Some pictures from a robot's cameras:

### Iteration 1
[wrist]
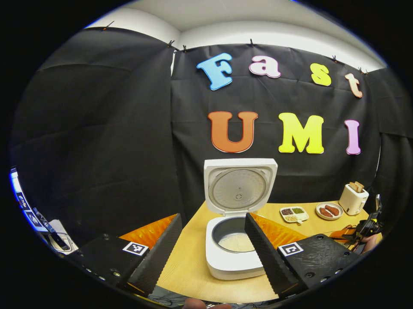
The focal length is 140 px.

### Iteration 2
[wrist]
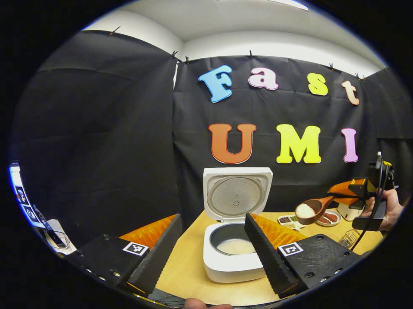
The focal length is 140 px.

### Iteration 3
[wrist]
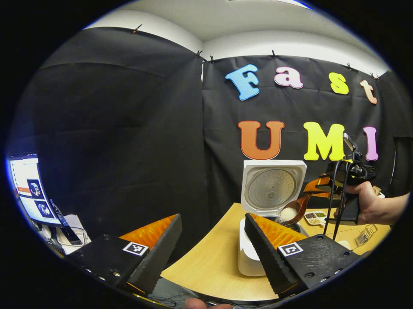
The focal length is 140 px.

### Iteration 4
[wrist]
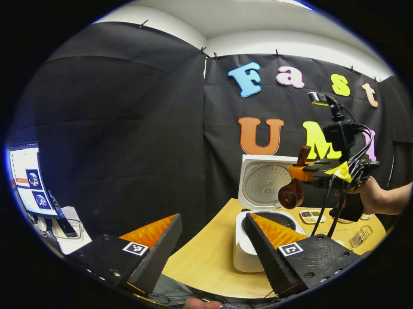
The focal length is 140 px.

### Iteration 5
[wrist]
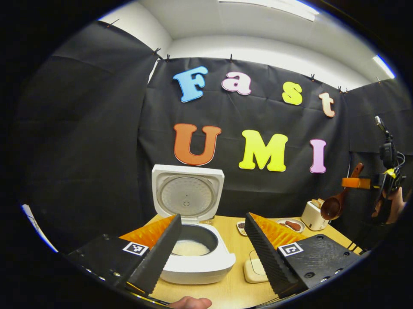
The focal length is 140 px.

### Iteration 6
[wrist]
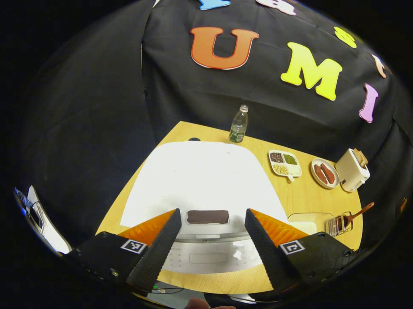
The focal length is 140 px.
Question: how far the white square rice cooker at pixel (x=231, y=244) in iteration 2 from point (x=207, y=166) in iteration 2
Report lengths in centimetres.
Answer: 59.1cm

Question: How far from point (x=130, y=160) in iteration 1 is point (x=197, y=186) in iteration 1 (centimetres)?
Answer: 50.2cm

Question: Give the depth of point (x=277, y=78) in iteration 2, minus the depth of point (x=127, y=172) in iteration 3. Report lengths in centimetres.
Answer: 17.0cm

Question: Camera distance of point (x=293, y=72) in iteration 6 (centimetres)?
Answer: 42.5cm

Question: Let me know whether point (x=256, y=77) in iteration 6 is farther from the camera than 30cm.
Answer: yep

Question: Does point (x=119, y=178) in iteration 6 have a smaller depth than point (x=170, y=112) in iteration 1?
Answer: yep

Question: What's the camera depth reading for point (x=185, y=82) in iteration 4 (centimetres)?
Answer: 78.2cm

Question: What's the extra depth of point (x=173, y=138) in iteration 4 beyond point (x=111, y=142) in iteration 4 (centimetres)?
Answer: 25.9cm

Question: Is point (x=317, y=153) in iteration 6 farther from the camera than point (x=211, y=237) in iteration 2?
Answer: yep

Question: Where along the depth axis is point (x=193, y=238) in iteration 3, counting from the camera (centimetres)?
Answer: 85.1cm

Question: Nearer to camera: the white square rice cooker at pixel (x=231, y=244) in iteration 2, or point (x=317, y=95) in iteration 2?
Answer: the white square rice cooker at pixel (x=231, y=244) in iteration 2

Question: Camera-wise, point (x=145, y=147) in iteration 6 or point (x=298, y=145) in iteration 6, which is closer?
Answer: point (x=298, y=145) in iteration 6

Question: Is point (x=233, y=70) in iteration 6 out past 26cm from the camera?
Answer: yep

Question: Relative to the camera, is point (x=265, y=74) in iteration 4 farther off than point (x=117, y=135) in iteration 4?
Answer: yep

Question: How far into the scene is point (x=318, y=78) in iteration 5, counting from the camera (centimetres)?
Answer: 77.7cm

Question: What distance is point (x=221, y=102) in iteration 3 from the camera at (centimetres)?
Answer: 91.7cm

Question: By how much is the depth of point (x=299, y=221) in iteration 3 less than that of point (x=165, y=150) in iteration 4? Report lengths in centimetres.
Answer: 26.4cm

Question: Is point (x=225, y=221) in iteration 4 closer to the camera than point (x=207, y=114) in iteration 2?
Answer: yep

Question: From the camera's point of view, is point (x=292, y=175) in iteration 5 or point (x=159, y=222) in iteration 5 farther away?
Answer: point (x=292, y=175) in iteration 5

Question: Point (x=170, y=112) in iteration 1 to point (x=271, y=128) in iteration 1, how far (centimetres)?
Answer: 67.3cm

